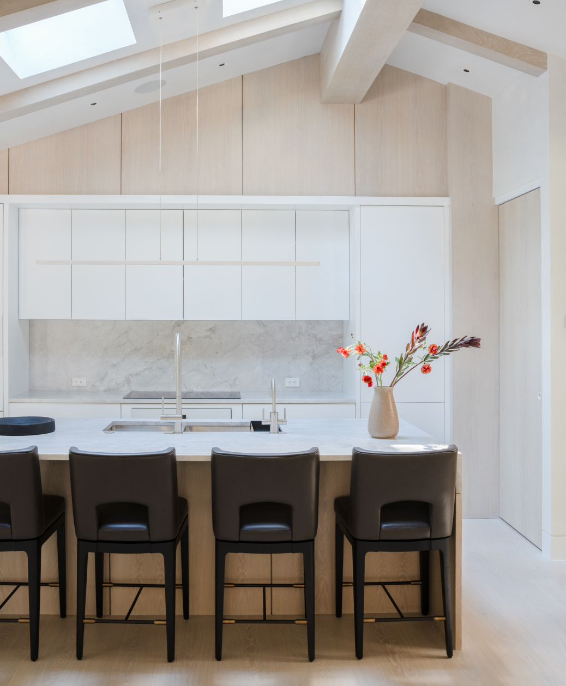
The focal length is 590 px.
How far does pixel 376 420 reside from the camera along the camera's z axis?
292 centimetres

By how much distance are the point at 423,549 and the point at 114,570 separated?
1477 millimetres

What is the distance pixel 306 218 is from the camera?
4.66 meters

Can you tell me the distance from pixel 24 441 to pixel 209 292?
2095 millimetres

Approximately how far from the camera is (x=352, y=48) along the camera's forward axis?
11.8 feet

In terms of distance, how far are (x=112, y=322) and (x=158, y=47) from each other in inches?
86.0

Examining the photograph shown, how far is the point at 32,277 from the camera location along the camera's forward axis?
452 centimetres

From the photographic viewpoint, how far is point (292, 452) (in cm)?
242

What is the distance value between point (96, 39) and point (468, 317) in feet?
10.3

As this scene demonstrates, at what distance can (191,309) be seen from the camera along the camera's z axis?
180 inches

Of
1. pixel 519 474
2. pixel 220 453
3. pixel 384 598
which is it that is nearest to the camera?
pixel 220 453

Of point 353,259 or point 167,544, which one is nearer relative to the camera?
point 167,544

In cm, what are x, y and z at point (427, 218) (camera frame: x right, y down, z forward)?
(110, -95, 452)

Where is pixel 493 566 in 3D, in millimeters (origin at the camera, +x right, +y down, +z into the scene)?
(1274, 1356, 3557)

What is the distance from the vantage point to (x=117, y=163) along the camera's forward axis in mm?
4519

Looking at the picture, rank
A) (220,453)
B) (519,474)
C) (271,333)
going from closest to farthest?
(220,453)
(519,474)
(271,333)

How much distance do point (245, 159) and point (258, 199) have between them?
0.36 meters

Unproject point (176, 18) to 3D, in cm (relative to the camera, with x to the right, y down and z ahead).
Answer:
(-62, -190, 346)

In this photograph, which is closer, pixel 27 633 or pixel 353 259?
pixel 27 633

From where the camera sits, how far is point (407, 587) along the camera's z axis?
9.49 ft

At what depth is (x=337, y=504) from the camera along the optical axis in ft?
8.98

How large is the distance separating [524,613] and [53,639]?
7.46ft

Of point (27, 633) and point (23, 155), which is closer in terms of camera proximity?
point (27, 633)
